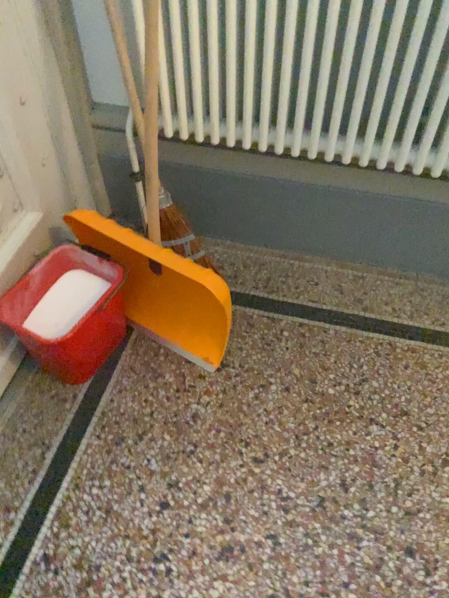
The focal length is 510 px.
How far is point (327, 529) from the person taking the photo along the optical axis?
119cm

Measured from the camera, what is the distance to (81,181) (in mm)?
1667

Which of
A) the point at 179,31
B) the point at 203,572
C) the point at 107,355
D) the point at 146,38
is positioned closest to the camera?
the point at 146,38

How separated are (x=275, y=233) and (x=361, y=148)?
1.45 feet

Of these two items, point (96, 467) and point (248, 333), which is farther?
point (248, 333)

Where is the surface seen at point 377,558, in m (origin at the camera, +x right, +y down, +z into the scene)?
(0.35, 0.58, 1.15)

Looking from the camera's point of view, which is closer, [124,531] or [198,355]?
[124,531]

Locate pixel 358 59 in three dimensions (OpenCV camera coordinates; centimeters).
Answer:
(32, -56, 118)

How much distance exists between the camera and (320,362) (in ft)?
4.84

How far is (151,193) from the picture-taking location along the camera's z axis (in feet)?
4.41

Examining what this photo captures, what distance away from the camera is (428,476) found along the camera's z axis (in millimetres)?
1257

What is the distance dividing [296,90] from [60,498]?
3.85 ft

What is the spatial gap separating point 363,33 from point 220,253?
0.83m

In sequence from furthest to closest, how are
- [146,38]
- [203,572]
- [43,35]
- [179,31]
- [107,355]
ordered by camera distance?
[107,355]
[43,35]
[179,31]
[203,572]
[146,38]

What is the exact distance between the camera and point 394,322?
1.55 m

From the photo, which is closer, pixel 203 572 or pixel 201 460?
pixel 203 572

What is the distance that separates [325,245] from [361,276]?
0.52ft

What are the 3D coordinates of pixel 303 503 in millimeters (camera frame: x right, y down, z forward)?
(191, 493, 1227)

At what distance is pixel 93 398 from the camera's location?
56.2 inches

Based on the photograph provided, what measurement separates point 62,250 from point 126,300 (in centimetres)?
26

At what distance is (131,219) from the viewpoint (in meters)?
1.83

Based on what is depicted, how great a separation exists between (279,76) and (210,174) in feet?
1.40

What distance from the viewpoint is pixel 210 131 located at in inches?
55.6
